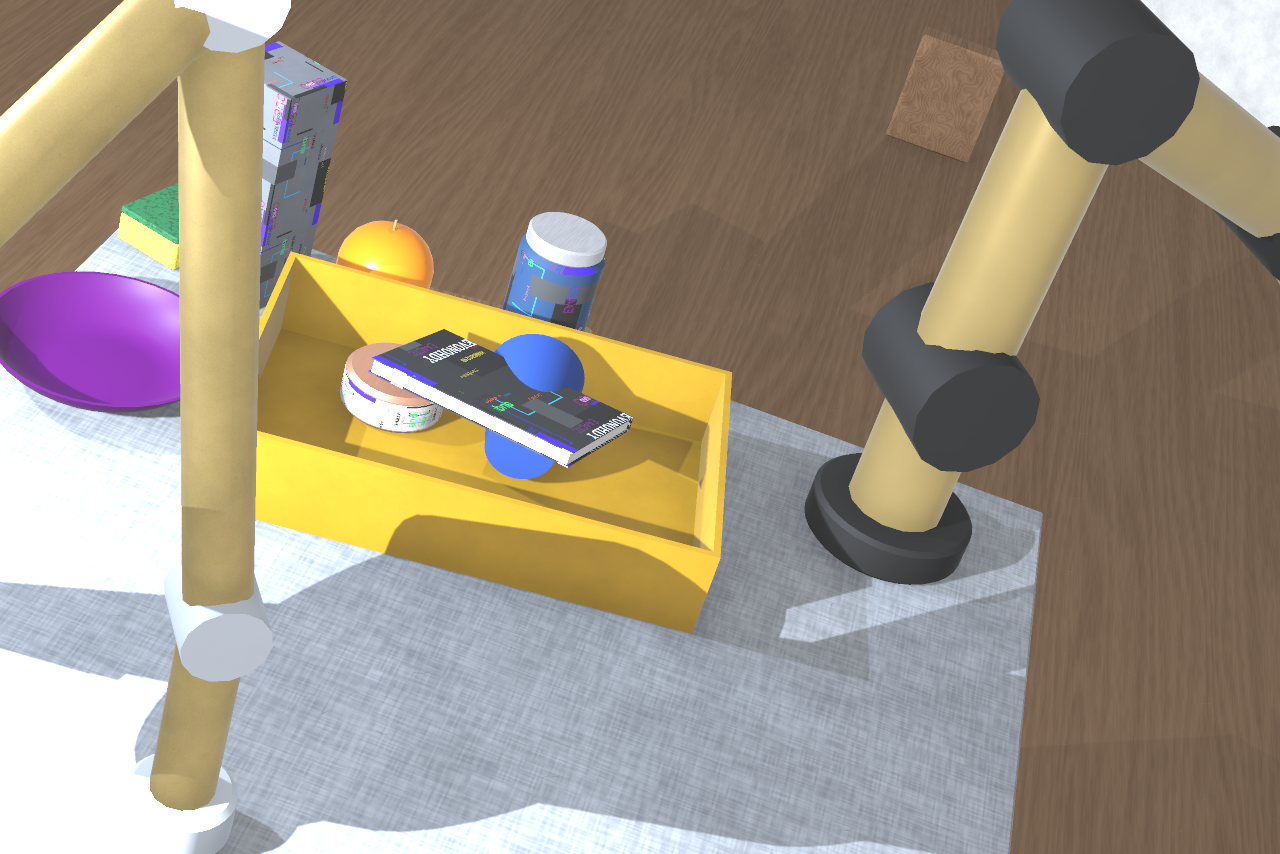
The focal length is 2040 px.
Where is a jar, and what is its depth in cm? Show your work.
Position in the image: (557, 270)
Edges: (543, 320), (572, 215)
Span in the image = sqrt((572 - 543)^2 + (320 - 215)^2) = 109 px
Real span: about 9.4 cm
Distance from the camera = focal length * real span / span in the image = 2040 * 9.4 / 109 = 175.9 cm
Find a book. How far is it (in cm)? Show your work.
Position in the image: (501, 397)
Edges: (397, 347), (605, 444)
Span in the image = sqrt((605 - 397)^2 + (444 - 347)^2) = 230 px
Real span: about 18.2 cm
Distance from the camera = focal length * real span / span in the image = 2040 * 18.2 / 230 = 161.4 cm
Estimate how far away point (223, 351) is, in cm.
102.3
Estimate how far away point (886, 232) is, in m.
3.775
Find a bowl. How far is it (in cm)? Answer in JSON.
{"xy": [93, 340], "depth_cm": 162.9}
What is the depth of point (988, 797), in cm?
147.9
